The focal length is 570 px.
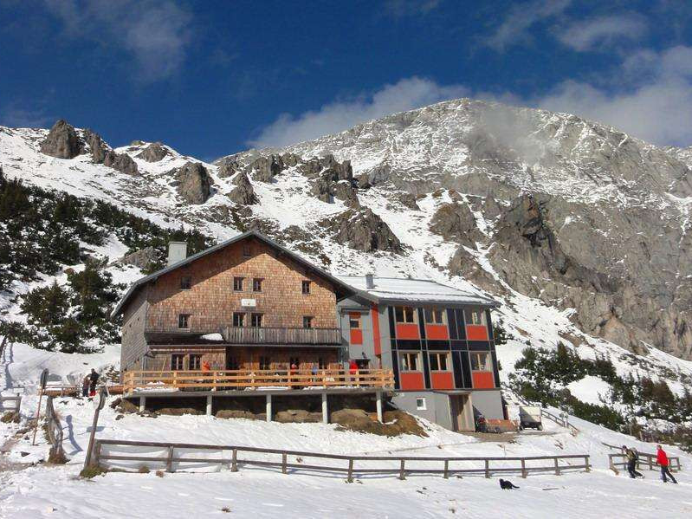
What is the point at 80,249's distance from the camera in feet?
205

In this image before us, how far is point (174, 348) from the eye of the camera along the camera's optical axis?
2821 cm

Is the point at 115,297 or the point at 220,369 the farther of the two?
the point at 115,297

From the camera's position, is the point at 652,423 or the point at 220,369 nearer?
the point at 220,369

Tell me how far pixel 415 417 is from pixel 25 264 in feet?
141

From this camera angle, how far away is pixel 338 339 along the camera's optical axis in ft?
103

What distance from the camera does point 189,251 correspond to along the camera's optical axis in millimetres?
68880

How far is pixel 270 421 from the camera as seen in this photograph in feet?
86.9

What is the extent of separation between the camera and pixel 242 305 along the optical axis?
30832mm

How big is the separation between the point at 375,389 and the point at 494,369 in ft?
36.2

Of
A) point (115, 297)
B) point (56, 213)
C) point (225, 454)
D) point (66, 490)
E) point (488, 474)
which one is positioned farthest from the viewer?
point (56, 213)

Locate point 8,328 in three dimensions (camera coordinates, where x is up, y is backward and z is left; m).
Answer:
(-5.16, -40.63, 25.08)

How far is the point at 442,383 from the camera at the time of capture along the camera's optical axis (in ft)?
114

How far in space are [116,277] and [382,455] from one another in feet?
135

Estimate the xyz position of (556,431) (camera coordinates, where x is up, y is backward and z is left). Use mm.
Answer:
(-10843, -36820, -13241)

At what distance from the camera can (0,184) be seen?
242 feet

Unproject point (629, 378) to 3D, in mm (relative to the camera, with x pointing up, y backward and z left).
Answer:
(-13284, -65707, -31556)

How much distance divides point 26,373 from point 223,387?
543 inches

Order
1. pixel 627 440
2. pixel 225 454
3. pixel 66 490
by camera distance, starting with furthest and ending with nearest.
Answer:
pixel 627 440 > pixel 225 454 > pixel 66 490

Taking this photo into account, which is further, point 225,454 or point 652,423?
point 652,423

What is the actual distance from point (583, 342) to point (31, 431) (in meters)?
73.8

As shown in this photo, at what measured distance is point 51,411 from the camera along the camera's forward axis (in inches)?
780

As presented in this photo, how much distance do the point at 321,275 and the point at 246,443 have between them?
1230 centimetres
